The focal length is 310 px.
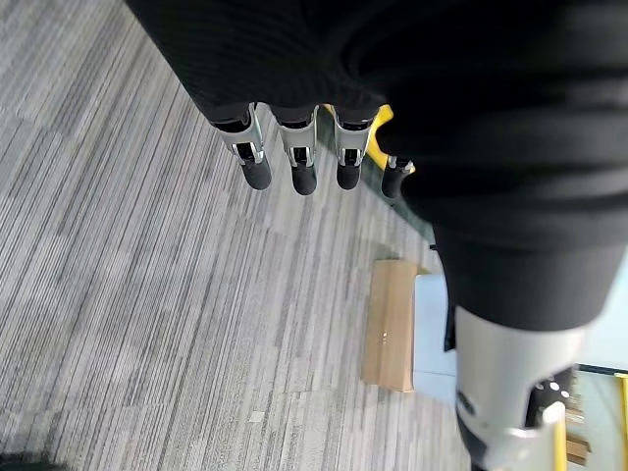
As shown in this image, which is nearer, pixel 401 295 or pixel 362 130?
pixel 362 130

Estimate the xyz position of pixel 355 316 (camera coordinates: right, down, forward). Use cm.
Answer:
(11.5, 20.5, 97.8)

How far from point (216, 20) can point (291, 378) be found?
76.2cm

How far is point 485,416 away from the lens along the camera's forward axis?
0.069 meters

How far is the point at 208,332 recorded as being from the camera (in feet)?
1.825

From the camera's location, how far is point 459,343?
7.2 cm

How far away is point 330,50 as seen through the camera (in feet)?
0.203

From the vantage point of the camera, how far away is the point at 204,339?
550 millimetres

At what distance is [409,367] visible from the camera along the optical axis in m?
0.897

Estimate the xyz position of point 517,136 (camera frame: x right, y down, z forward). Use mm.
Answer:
(29, -17, 45)

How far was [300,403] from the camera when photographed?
76.6cm

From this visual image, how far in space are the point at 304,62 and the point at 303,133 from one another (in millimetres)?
74

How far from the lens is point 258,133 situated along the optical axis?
0.140 meters

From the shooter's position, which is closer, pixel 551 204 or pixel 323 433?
pixel 551 204

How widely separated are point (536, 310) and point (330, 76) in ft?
0.221

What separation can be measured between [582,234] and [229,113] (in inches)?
4.07

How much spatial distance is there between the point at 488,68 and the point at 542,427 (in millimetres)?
72

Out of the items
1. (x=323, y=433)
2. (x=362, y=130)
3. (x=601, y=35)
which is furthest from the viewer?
(x=323, y=433)

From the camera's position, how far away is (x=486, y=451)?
0.235 feet

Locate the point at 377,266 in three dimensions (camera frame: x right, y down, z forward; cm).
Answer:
(20.2, 4.9, 107.4)

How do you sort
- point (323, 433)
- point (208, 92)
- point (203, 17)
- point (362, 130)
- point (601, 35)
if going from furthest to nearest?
point (323, 433) > point (362, 130) > point (208, 92) > point (203, 17) > point (601, 35)

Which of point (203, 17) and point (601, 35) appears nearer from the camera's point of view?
point (601, 35)
